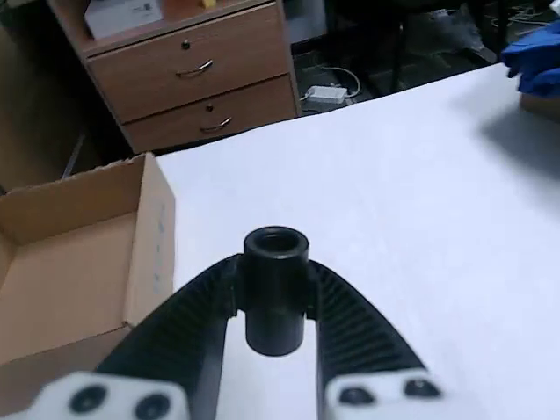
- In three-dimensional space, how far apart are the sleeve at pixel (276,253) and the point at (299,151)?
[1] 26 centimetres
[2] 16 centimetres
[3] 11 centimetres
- [1]
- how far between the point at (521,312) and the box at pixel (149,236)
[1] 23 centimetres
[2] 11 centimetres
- [1]
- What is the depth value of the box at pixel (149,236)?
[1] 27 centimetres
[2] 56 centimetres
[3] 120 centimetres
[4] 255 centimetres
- [1]
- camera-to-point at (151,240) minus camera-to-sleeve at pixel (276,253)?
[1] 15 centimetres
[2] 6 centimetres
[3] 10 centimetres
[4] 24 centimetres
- [1]
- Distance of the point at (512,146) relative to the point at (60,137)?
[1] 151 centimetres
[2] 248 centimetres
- [1]
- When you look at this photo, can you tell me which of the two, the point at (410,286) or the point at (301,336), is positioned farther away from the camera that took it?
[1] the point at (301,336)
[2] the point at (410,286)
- [2]
